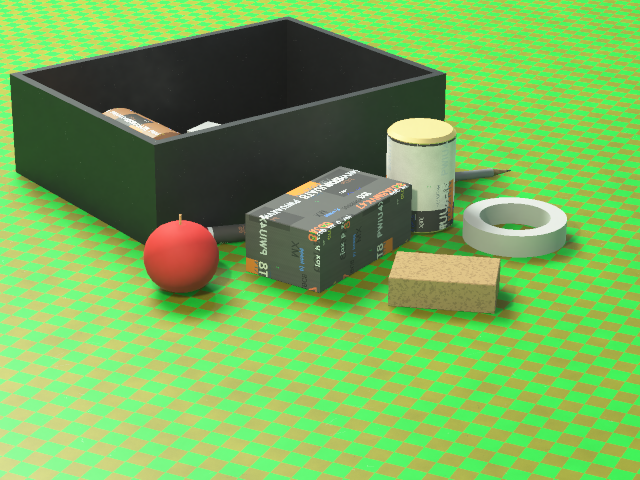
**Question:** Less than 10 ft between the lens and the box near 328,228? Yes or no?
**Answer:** Yes

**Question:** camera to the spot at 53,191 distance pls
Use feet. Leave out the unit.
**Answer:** 6.7

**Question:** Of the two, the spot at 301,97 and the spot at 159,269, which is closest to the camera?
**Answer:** spot at 159,269

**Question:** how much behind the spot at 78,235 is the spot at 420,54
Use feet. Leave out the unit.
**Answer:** 2.0

